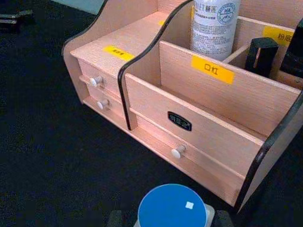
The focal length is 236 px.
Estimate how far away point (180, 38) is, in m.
0.29
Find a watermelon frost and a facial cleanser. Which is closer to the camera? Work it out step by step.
Watermelon frost: at (172, 218), depth ≈ 17.5 cm
Facial cleanser: at (213, 24), depth ≈ 22.6 cm
Comparison: 17.5 < 22.6
Closer: watermelon frost
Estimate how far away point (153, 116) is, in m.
0.26
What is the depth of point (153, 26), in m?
0.35
